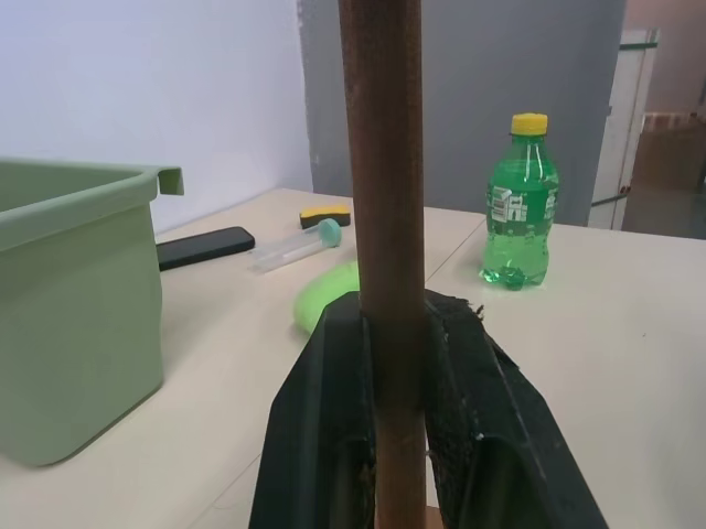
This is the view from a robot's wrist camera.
Find the distance between the pole @ (381,165) and point (509,312).
Answer: It comes to 34.5 centimetres.
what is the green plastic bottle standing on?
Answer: the pale tabletop
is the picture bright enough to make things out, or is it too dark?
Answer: bright enough
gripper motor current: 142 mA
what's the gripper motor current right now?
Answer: 142 mA
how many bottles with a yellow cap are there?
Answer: there's one bottle with a yellow cap.
